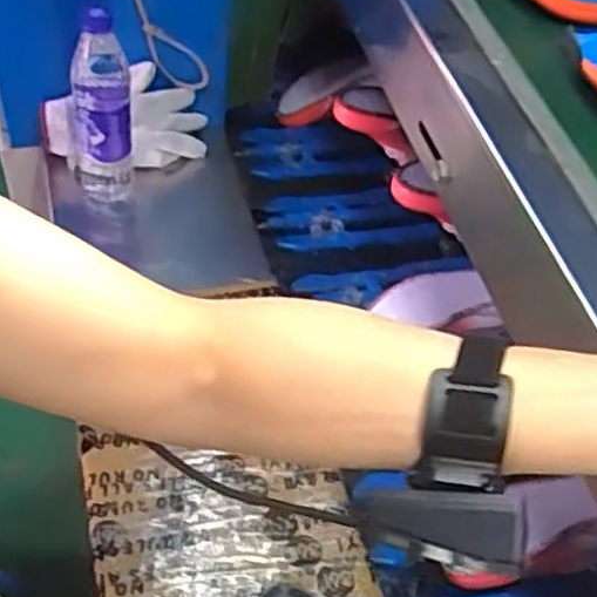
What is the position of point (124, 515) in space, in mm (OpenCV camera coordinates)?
(-158, 198, 740)

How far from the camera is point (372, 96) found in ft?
3.397

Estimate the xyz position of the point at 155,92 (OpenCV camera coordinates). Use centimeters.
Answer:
(-17.5, -24.9, 104.6)

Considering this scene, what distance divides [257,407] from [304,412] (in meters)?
0.022

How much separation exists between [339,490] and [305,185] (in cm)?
47.0

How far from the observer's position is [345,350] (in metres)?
0.386

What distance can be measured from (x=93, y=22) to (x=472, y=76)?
1.452 feet

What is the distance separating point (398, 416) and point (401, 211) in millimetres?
719

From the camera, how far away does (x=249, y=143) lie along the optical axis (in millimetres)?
1149

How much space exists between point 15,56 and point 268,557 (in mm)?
632

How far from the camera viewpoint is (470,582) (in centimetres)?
75.0

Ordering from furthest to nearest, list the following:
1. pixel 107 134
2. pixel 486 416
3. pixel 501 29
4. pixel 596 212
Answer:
pixel 107 134
pixel 501 29
pixel 596 212
pixel 486 416

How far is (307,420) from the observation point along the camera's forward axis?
37.9 cm

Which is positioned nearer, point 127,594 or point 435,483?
point 435,483

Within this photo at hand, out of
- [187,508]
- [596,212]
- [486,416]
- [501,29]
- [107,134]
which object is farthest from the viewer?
[107,134]

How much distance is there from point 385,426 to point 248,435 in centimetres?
6.5

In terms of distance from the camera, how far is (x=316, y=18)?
43.54 inches

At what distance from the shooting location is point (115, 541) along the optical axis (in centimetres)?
72.2

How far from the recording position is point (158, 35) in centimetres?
100.1

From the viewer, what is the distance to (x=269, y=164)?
1140 mm

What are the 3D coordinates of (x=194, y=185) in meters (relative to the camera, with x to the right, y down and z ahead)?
(-0.133, -0.140, 1.073)

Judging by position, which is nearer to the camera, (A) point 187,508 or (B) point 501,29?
(B) point 501,29

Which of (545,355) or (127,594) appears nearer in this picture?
(545,355)
